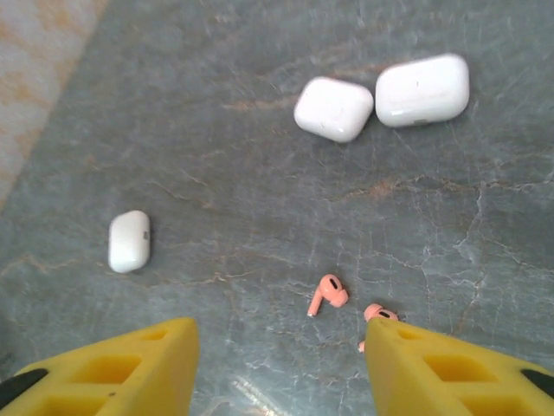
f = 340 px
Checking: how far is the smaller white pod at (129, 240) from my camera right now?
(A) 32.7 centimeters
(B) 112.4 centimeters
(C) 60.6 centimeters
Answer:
(A)
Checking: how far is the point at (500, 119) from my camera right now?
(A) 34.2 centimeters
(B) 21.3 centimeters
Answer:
(B)
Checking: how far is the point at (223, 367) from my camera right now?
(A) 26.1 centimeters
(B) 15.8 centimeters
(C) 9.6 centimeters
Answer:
(A)
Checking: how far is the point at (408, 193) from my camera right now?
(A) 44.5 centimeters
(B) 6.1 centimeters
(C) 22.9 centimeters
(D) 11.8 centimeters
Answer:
(C)
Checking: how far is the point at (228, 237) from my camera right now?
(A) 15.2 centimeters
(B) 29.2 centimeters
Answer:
(B)
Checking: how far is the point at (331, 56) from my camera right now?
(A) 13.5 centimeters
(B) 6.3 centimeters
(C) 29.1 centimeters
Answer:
(C)
